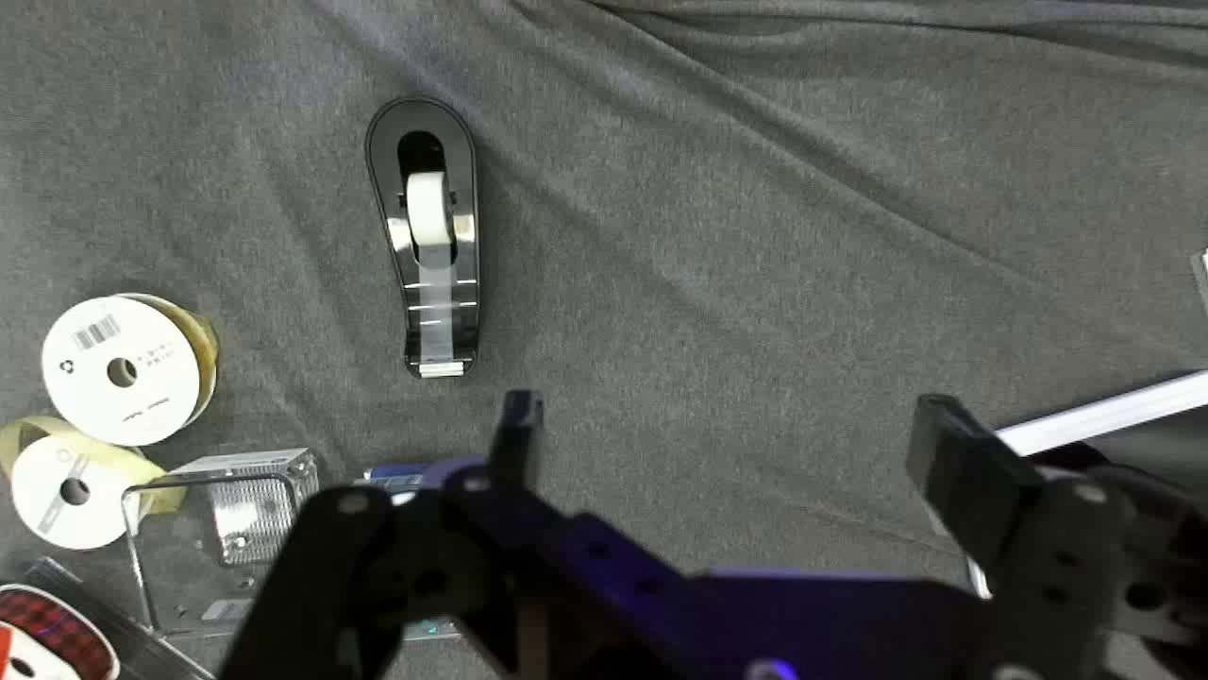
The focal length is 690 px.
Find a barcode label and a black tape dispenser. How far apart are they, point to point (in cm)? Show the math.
Barcode label: pixel (98, 331), depth ≈ 42.0 cm
Black tape dispenser: pixel (417, 140), depth ≈ 40.8 cm
Difference across the image ≈ 22.6 cm
Depth difference = 42.0 - 40.8 = 1.2 cm
Total distance = √(difference across the image² + depth difference²) = √(22.6² + 1.2²) = 22.6 cm
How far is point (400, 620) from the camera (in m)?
0.112
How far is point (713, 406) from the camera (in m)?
0.497
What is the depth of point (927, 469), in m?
0.155
